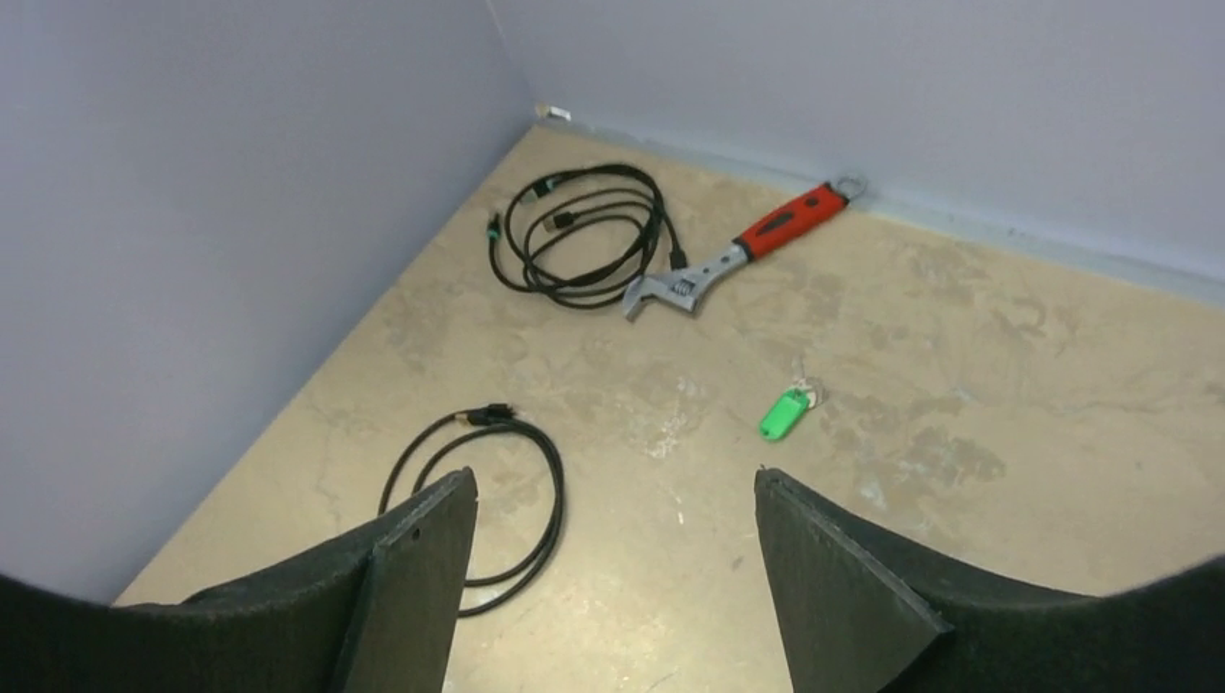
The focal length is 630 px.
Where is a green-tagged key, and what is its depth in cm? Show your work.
Pixel: (789, 410)
Opposite edges: (764, 438), (803, 391)
Span in pixels = sqrt((803 - 764)**2 + (438 - 391)**2) = 61 px
True span ~ 4.9 cm
Depth = focal length * true span / span in pixels = 630 * 4.9 / 61 = 50.6 cm
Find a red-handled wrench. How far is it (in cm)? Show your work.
Pixel: (678, 288)
Opposite edges: (625, 315), (854, 198)
Span in pixels = sqrt((854 - 625)**2 + (315 - 198)**2) = 257 px
True span ~ 23.6 cm
Depth = focal length * true span / span in pixels = 630 * 23.6 / 257 = 57.9 cm
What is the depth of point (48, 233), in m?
0.470
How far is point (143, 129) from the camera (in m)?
0.493
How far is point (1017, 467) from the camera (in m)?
0.428
